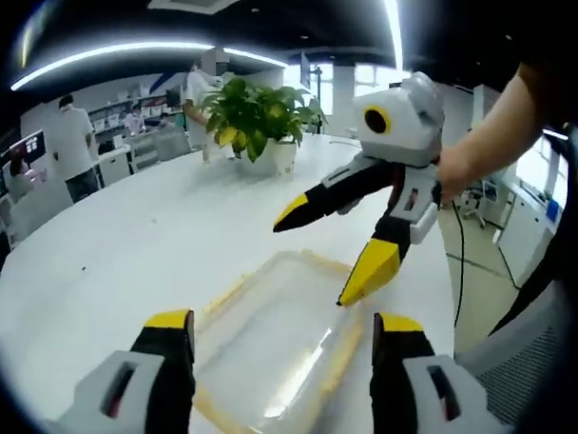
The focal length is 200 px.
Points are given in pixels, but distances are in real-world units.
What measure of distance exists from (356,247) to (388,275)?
0.218 m

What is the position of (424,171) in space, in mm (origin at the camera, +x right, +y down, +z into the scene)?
(115, -39, 139)

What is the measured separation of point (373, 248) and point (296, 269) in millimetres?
179

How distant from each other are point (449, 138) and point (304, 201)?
521.7cm

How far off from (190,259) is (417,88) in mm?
363

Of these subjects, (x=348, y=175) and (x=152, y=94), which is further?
(x=152, y=94)

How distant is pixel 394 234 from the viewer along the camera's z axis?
122 mm

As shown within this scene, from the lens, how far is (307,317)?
21.6cm

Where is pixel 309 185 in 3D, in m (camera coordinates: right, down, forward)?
(0.059, -0.093, 0.580)

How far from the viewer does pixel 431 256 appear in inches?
12.19

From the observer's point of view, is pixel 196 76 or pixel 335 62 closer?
pixel 196 76

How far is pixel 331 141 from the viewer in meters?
1.378

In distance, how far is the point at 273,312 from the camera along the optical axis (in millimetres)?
222

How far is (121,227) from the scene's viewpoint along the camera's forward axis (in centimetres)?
36.0

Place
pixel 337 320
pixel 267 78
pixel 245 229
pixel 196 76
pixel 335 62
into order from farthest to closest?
pixel 267 78
pixel 335 62
pixel 196 76
pixel 245 229
pixel 337 320

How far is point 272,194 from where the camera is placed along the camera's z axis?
0.512m

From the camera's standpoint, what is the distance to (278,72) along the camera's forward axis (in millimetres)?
4851
